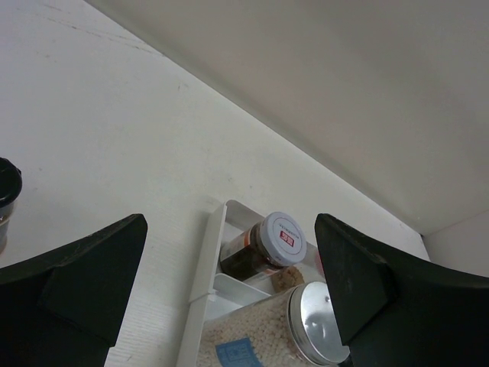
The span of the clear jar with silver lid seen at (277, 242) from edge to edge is 56 mm.
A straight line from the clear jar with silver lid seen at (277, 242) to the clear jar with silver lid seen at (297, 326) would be 119 mm long.
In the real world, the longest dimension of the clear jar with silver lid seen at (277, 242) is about 108 mm.
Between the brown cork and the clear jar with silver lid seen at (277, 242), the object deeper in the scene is the brown cork.
